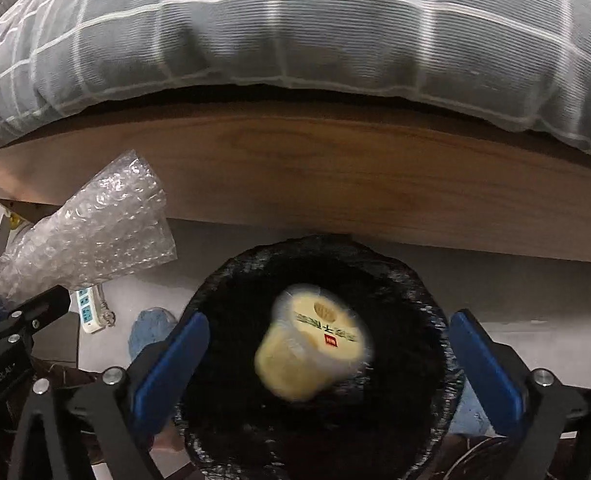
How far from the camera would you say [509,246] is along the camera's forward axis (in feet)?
0.773

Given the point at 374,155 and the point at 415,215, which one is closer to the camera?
the point at 374,155

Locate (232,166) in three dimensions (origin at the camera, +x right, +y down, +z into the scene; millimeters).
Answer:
(-42, -48, 193)

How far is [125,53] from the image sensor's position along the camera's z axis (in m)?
0.086

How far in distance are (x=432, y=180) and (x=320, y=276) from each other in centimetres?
18.1

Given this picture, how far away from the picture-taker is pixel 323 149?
0.523 ft

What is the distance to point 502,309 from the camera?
45.8 cm

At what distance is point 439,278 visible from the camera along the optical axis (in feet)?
1.639

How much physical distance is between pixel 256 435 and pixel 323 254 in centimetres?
23.9

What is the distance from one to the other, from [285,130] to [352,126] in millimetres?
35

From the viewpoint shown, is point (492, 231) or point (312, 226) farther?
point (312, 226)

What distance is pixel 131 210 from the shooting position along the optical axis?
139mm

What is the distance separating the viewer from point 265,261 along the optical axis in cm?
28.9

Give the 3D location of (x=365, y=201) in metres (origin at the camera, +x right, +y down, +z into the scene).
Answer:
(0.050, -0.028, 0.209)

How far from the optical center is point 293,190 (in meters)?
0.214

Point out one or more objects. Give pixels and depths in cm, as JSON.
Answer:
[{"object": "grey checked duvet", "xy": [325, 22], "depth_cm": 7.2}]

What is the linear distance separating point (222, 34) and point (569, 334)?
28.92 inches

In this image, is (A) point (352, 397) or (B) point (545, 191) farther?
(A) point (352, 397)
